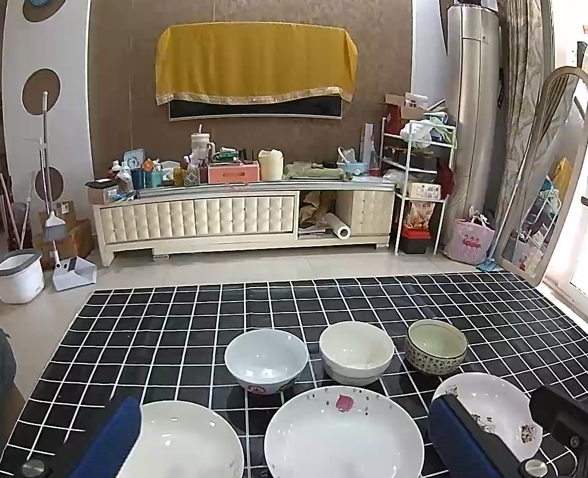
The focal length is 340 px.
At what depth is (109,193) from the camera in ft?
5.27

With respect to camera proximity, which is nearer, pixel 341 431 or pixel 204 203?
pixel 341 431

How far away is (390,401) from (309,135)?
6.195ft

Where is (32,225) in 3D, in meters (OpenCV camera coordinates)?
(-1.720, -0.165, 1.772)

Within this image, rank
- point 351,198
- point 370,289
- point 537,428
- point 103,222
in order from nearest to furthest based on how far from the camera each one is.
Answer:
1. point 537,428
2. point 370,289
3. point 103,222
4. point 351,198

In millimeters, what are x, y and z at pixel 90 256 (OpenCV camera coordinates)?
(-1272, 70, 1865)

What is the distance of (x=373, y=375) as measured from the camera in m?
0.42

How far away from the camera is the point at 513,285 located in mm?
789

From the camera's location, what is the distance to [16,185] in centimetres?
173.5

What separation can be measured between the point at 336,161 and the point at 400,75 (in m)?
0.77

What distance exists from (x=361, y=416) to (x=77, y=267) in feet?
5.73

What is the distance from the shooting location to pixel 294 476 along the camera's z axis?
0.30 metres

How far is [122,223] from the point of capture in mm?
1709

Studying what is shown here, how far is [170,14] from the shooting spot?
1.64 meters

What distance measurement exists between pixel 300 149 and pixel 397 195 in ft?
2.16

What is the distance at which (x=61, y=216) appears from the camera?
1646 mm

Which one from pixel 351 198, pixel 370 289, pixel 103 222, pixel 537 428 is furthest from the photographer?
pixel 351 198

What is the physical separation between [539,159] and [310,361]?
2.25 meters

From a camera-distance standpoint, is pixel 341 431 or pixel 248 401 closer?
pixel 341 431

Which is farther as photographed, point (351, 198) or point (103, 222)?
point (351, 198)

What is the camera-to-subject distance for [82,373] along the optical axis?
43.9 cm

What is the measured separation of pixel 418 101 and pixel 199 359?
209.8 centimetres

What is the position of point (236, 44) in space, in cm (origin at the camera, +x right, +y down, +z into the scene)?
(-31.7, -115.5, 173.9)
